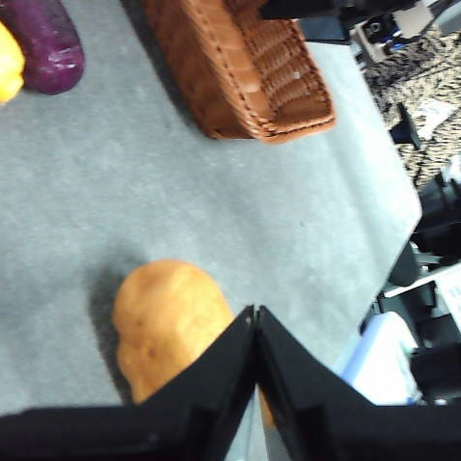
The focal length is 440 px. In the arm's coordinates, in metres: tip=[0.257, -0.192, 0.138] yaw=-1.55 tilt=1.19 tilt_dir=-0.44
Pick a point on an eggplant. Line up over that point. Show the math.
Eggplant: at (40, 26)
Going straight down, the gripper lands at: (52, 399)
Offset right in the picture ~ -0.075 m
Offset up in the picture ~ 0.164 m
Picture right, in the arm's axes = (cos(yaw), sin(yaw)) = (cos(-1.55), sin(-1.55)) = (0.021, -1.000)
Picture up, in the arm's axes = (-sin(yaw), cos(yaw)) = (1.000, 0.021)
Move = offset right * picture right + offset up * picture up = -0.075 * (0.021, -1.000) + 0.164 * (1.000, 0.021) = (0.162, 0.078) m
Goal = tip + move = (0.257, -0.192) + (0.162, 0.078) = (0.419, -0.114) m
Distance to move = sqrt(0.162**2 + 0.078**2) = 0.180 m
Lined up already (within 0.02 m)? 0.180 >= 0.02, so no
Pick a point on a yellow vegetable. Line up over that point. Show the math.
Yellow vegetable: at (172, 312)
Going straight down, the gripper lands at: (52, 399)
Offset right in the picture ~ 0.025 m
Offset up in the picture ~ 0.034 m
Picture right, in the arm's axes = (cos(yaw), sin(yaw)) = (cos(-1.55), sin(-1.55)) = (0.021, -1.000)
Picture up, in the arm's axes = (-sin(yaw), cos(yaw)) = (1.000, 0.021)
Move = offset right * picture right + offset up * picture up = 0.025 * (0.021, -1.000) + 0.034 * (1.000, 0.021) = (0.035, -0.024) m
Goal = tip + move = (0.257, -0.192) + (0.035, -0.024) = (0.292, -0.216) m
Distance to move = sqrt(0.035**2 + (-0.024)**2) = 0.042 m
Lined up already (within 0.02 m)? 0.042 >= 0.02, so no
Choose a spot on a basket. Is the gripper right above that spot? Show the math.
Basket: at (238, 52)
Going straight down, the gripper lands at: (52, 399)
Offset right in the picture ~ 0.092 m
Offset up in the picture ~ 0.360 m
Picture right, in the arm's axes = (cos(yaw), sin(yaw)) = (cos(-1.55), sin(-1.55)) = (0.021, -1.000)
Picture up, in the arm's axes = (-sin(yaw), cos(yaw)) = (1.000, 0.021)
Move = offset right * picture right + offset up * picture up = 0.092 * (0.021, -1.000) + 0.360 * (1.000, 0.021) = (0.362, -0.084) m
Goal = tip + move = (0.257, -0.192) + (0.362, -0.084) = (0.619, -0.276) m
Distance to move = sqrt(0.362**2 + (-0.084)**2) = 0.372 m
Lined up (within 0.02 m)? 0.372 >= 0.02, so no
